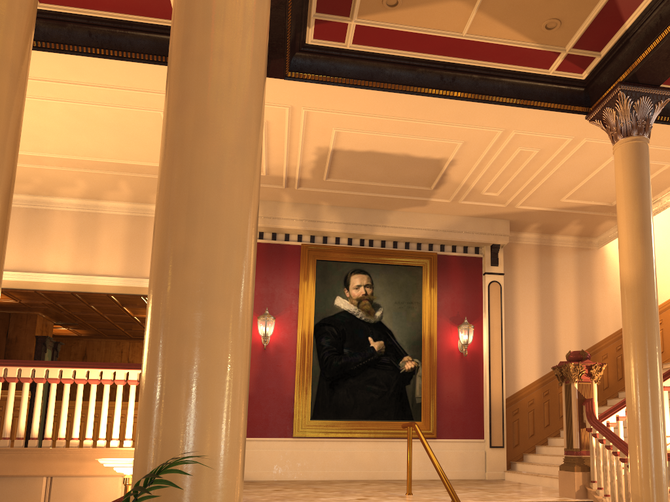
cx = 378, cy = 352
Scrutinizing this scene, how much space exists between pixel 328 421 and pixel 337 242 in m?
3.26

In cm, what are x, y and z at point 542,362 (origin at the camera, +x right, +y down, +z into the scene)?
(315, 20, 1105)

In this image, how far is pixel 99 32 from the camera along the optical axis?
556 centimetres

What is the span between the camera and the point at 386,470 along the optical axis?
992 cm

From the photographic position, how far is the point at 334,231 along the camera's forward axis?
1007cm

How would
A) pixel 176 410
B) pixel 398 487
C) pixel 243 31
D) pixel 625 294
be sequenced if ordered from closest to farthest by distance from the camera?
1. pixel 176 410
2. pixel 243 31
3. pixel 625 294
4. pixel 398 487

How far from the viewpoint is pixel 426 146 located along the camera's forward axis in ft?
26.4

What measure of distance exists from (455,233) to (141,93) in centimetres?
568

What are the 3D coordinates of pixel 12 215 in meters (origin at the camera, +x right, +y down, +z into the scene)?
(-6.30, -2.33, 9.69)

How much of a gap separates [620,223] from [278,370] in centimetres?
600

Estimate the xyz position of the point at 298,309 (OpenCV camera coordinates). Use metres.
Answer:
(-1.45, -0.76, 10.06)

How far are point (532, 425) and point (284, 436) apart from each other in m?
4.65

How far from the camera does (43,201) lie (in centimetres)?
980

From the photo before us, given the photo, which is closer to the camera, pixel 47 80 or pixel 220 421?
pixel 220 421

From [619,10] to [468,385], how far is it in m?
6.41

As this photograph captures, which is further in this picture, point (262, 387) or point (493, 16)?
point (262, 387)

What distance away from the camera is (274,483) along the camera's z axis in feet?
29.1

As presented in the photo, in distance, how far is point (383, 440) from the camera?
1000 cm

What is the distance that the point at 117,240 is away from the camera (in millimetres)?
9948

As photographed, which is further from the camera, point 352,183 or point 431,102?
point 352,183

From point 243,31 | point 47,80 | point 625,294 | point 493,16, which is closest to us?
point 243,31

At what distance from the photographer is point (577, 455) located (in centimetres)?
672

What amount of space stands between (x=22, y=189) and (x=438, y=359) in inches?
302
